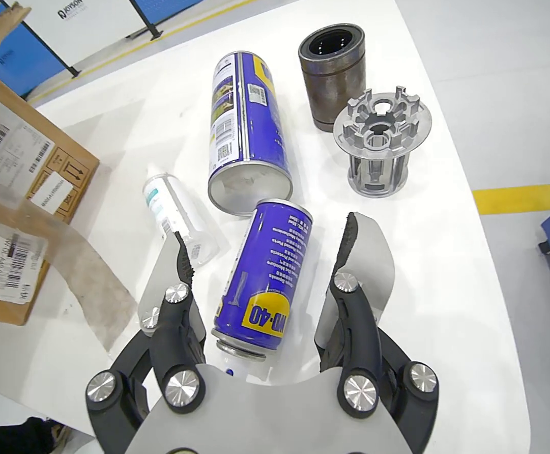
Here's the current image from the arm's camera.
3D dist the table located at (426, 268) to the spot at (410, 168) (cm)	8.4
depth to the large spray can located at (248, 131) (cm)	18.2
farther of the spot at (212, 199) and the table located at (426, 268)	spot at (212, 199)
